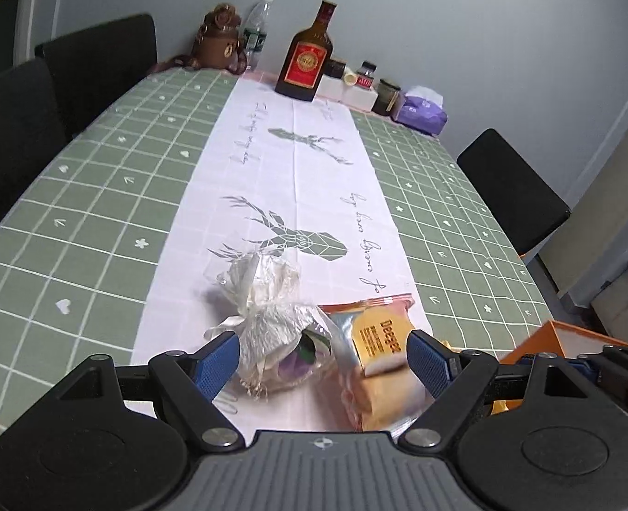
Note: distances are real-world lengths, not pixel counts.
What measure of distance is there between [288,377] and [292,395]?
0.04 metres

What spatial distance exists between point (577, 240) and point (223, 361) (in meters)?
2.83

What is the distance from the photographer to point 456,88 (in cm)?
92.9

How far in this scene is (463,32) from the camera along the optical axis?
0.80m

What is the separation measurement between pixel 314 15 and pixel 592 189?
2.47m

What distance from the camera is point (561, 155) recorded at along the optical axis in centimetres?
110.0

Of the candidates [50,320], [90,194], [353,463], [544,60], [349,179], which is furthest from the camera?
[544,60]

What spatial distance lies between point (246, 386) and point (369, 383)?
0.09 m

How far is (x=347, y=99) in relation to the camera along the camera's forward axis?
0.87 meters

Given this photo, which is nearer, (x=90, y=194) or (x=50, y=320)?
(x=50, y=320)

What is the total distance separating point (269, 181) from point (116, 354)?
1.040 ft

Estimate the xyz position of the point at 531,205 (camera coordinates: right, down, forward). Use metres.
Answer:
(0.485, -0.111, 0.656)

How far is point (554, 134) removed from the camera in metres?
1.03

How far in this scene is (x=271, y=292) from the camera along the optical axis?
10.52 inches

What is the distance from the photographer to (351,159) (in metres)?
0.62

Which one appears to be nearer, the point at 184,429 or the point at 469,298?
the point at 184,429

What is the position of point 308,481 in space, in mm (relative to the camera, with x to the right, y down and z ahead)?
(-1, 38, 49)

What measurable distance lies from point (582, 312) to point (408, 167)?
2.41 m

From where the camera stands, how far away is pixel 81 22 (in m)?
0.66

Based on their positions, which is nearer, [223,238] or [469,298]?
[223,238]

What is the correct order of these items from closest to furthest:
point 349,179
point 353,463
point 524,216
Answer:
point 353,463
point 349,179
point 524,216

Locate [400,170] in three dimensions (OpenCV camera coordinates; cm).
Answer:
(17.5, -17.2, 67.1)

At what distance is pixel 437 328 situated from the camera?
0.38m
